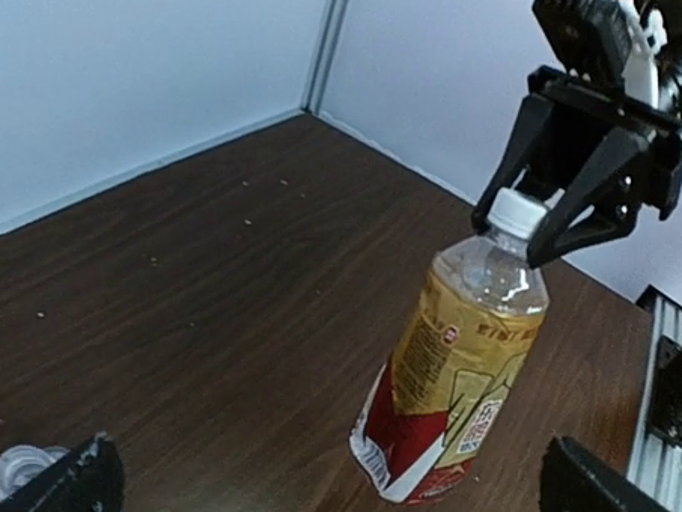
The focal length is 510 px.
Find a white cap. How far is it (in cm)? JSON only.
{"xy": [515, 213], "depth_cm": 22.5}
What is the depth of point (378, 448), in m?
0.263
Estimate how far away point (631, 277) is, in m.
0.748
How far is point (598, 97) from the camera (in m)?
0.235
